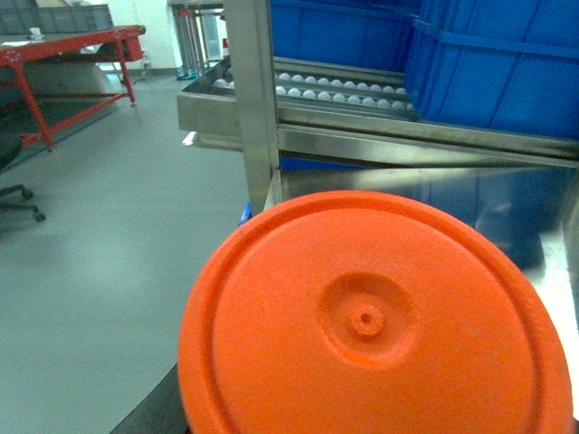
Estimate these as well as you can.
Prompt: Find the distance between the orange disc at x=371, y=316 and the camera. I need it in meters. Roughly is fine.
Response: Looks like 0.08 metres.

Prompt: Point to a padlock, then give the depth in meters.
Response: I don't see a padlock.

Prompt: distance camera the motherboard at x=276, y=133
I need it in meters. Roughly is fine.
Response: The camera can't see the motherboard from here.

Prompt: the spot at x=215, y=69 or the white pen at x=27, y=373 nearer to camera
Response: I can't tell, because I don't see any white pen.

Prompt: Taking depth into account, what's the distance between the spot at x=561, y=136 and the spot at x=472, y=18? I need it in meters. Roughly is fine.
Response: Approximately 0.30 metres.

